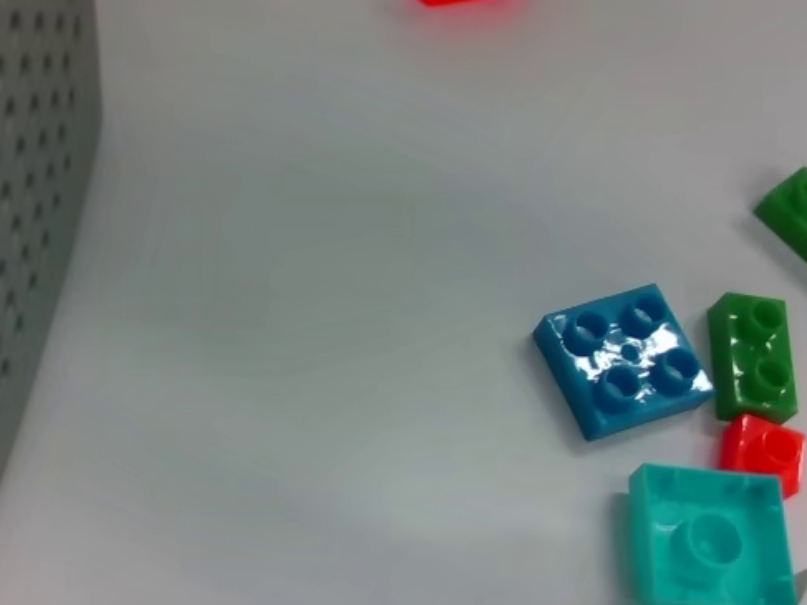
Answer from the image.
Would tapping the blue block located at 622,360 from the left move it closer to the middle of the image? no
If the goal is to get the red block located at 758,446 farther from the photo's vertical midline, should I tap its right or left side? left
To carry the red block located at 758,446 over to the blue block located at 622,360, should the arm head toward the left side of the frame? yes
